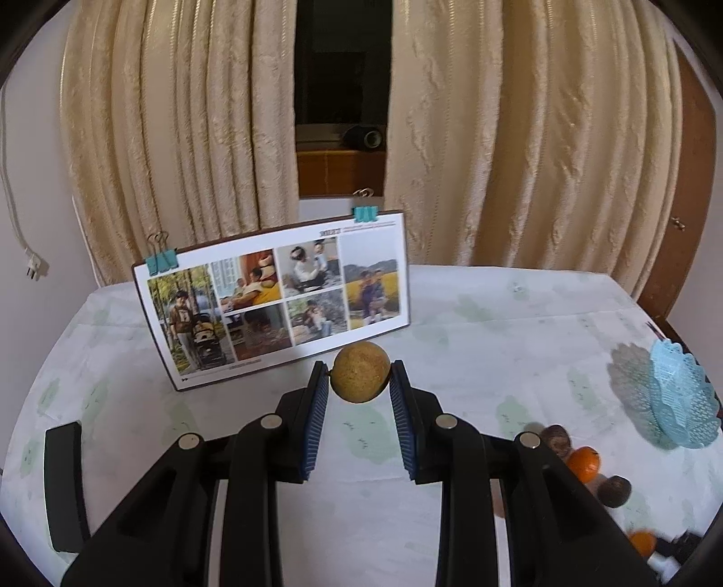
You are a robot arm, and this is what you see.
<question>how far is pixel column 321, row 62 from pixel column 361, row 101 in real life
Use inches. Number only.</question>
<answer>6.9</answer>
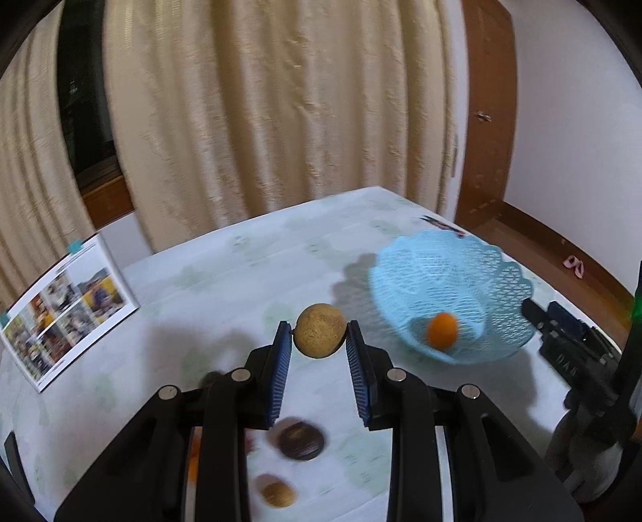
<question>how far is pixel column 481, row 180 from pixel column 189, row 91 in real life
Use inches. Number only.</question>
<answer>74.3</answer>
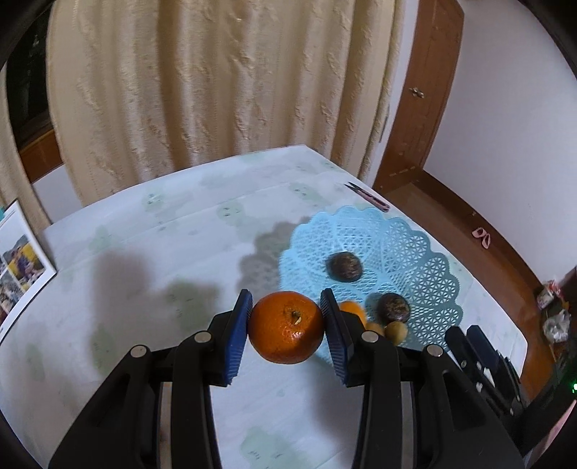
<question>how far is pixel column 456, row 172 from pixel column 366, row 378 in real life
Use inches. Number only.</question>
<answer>98.6</answer>
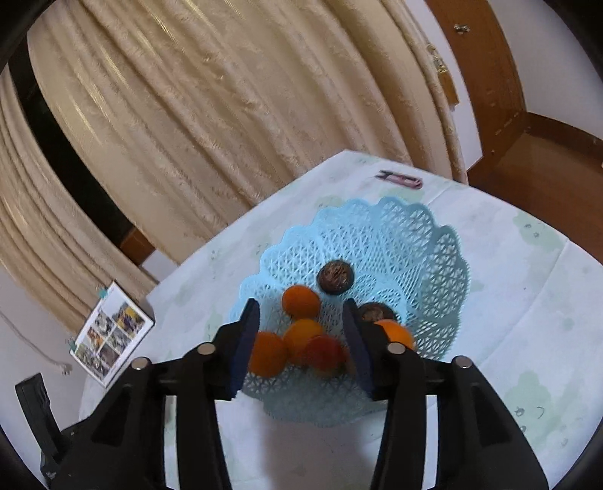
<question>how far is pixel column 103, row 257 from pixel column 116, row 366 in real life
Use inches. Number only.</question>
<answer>15.7</answer>
